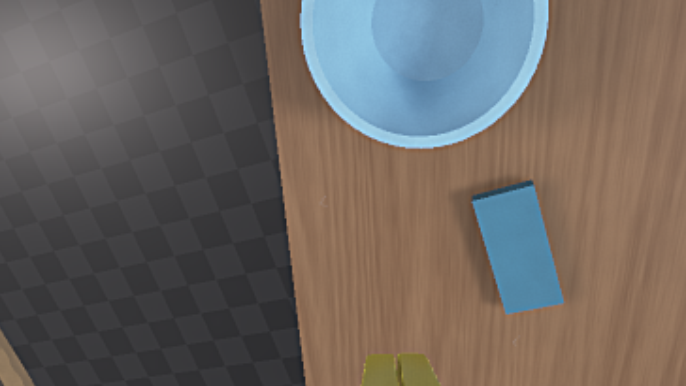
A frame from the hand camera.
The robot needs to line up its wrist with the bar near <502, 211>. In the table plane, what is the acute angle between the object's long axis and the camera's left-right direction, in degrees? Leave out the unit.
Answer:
69
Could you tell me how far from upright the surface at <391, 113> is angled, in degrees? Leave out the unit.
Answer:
28
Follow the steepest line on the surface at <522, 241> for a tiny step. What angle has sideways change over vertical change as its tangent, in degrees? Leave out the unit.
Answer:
90
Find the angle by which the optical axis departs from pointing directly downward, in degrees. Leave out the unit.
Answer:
24
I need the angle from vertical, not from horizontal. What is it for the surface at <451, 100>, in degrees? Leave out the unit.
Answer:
30
